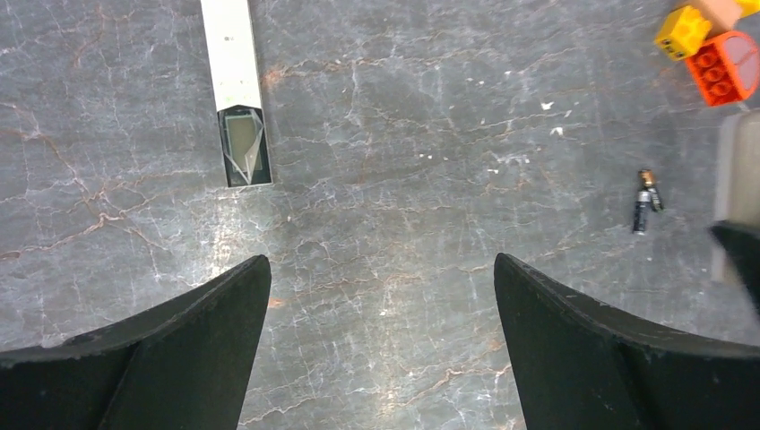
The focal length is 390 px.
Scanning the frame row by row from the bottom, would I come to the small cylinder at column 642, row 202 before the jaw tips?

No.

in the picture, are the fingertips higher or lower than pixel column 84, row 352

Higher.

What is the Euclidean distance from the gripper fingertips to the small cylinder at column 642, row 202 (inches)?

About 12.7 in.

